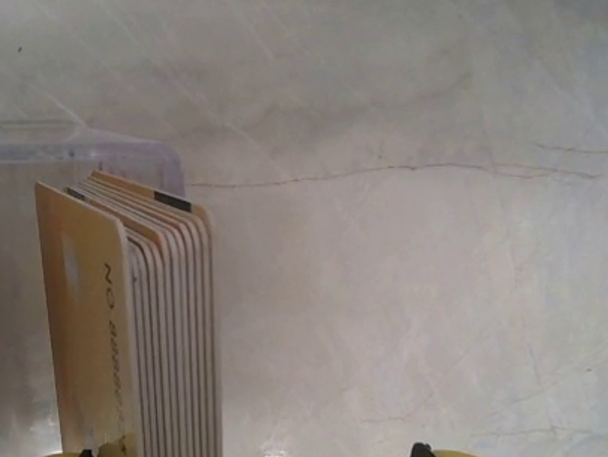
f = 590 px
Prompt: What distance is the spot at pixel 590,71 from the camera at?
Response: about 162 mm

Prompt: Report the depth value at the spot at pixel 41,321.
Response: about 139 mm

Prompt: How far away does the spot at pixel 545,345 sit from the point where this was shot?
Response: about 176 mm

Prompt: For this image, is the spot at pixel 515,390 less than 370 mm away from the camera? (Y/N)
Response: Y

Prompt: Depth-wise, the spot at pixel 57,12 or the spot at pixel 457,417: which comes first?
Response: the spot at pixel 57,12

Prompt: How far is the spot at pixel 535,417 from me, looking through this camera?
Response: about 180 mm

